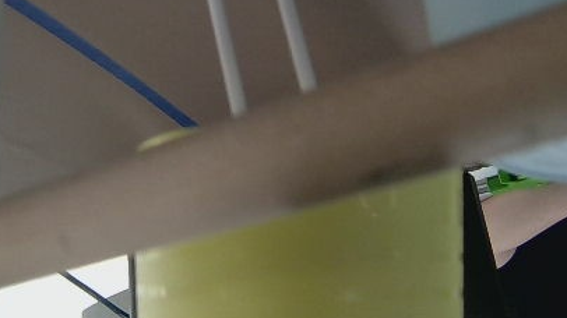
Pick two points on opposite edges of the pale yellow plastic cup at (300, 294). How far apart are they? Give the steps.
Actual size ≈ 5.1 cm
Endpoints: (137, 294), (461, 294)
Size in pixels = 461 − 137 = 324 px
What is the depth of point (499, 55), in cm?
6.3
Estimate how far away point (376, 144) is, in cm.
6.7
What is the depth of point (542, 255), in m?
1.079
